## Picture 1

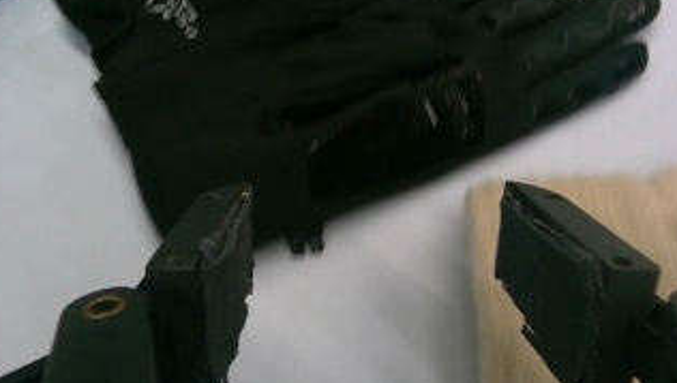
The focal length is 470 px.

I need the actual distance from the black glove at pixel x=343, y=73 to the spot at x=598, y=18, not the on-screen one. The actual distance between the black glove at pixel x=343, y=73 and the spot at x=598, y=18 is close to 108 mm.
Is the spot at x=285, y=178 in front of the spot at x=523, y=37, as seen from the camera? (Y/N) Y
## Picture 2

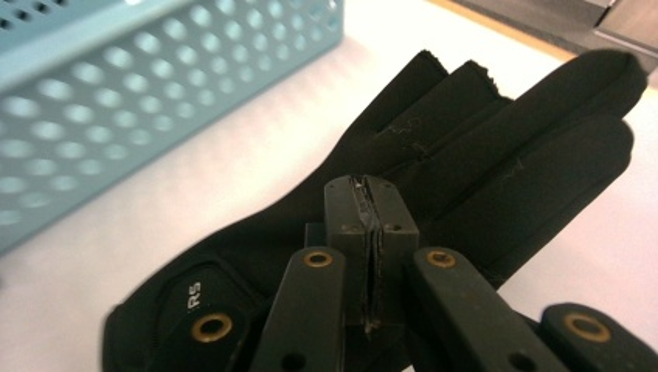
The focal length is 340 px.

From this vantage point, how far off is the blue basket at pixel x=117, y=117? The blue basket at pixel x=117, y=117 is at a depth of 175 mm.
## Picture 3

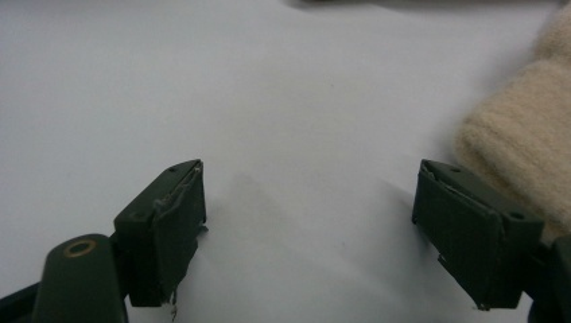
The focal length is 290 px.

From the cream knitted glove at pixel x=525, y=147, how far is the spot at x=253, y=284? Straight-line distance, the cream knitted glove at pixel x=525, y=147 to the spot at x=253, y=284: 103 mm.
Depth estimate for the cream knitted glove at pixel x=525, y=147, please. The distance from the camera to the cream knitted glove at pixel x=525, y=147 is 97 mm.
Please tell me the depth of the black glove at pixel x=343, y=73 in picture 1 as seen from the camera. The depth at the black glove at pixel x=343, y=73 in picture 1 is 180 mm.
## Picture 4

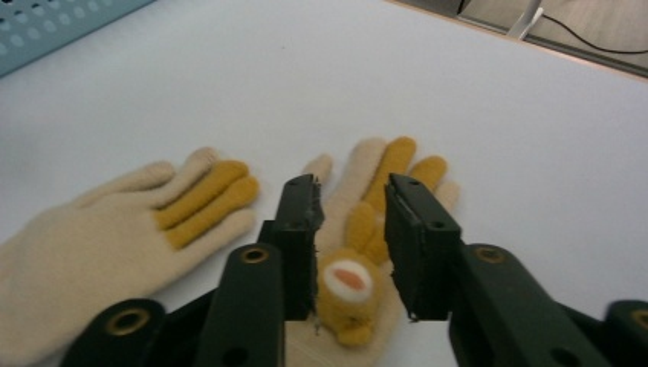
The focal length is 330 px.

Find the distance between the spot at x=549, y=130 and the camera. From the lens, the spot at x=549, y=130 is about 253 mm away.
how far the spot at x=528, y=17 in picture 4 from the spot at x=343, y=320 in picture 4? Taking depth into account, the spot at x=528, y=17 in picture 4 and the spot at x=343, y=320 in picture 4 are 1334 mm apart.
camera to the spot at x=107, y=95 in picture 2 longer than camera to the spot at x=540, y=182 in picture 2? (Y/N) Y
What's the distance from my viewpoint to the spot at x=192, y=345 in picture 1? Measured from the camera, the spot at x=192, y=345 in picture 1 is 68 mm away.
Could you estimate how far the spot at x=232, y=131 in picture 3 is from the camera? The range from the camera to the spot at x=232, y=131 in picture 3 is 128 mm.
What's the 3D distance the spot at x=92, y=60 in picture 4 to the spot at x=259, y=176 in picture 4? The real-world distance between the spot at x=92, y=60 in picture 4 and the spot at x=259, y=176 in picture 4 is approximately 225 mm.
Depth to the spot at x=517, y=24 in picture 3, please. The depth at the spot at x=517, y=24 in picture 3 is 162 mm.
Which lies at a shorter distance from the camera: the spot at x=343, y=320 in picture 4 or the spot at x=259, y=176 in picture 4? Measured from the camera, the closer of the spot at x=343, y=320 in picture 4 and the spot at x=259, y=176 in picture 4 is the spot at x=343, y=320 in picture 4.
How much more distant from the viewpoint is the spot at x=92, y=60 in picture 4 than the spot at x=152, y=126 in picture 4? Seen from the camera, the spot at x=92, y=60 in picture 4 lies further off than the spot at x=152, y=126 in picture 4 by about 50 mm.
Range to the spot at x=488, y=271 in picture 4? The image puts the spot at x=488, y=271 in picture 4 at a depth of 67 mm.
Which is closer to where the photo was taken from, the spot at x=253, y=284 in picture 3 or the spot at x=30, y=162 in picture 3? Comparing the spot at x=253, y=284 in picture 3 and the spot at x=30, y=162 in picture 3, the smaller distance from the camera belongs to the spot at x=253, y=284 in picture 3.
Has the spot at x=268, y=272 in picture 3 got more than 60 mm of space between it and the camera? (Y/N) Y
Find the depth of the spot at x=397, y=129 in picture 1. Along the camera's viewing axis, the spot at x=397, y=129 in picture 1 is 163 mm out.
